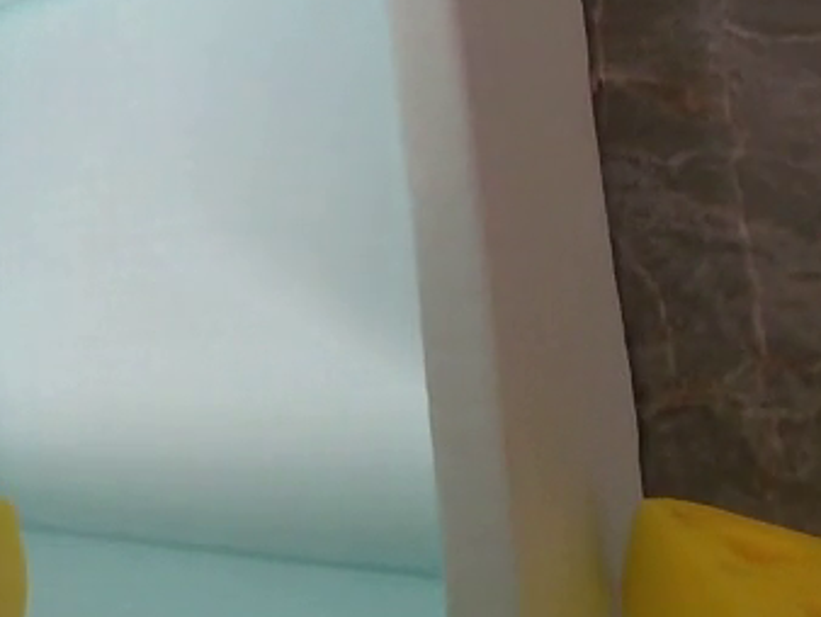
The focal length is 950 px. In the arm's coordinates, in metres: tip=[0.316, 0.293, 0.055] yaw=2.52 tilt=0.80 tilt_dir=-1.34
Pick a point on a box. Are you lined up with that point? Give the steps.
Box: pixel (146, 188)
Where the gripper would land if it went straight down: (496, 468)
Gap right in the picture: about -0.061 m
Gap up in the picture: about 0.037 m
Picture right, in the arm's axes = (cos(yaw), sin(yaw)) = (cos(2.52), sin(2.52)) = (-0.813, 0.582)
Picture up, in the arm's axes = (-sin(yaw), cos(yaw)) = (-0.582, -0.813)
Move = gap right * picture right + gap up * picture up = -0.061 * (-0.813, 0.582) + 0.037 * (-0.582, -0.813) = (0.028, -0.066) m
New position = tip + move = (0.316, 0.293) + (0.028, -0.066) = (0.344, 0.227) m
Distance to move = sqrt(0.028^2 + (-0.066)^2) = 0.072 m
Lined up (within 0.02 m)? 0.072 >= 0.02, so no
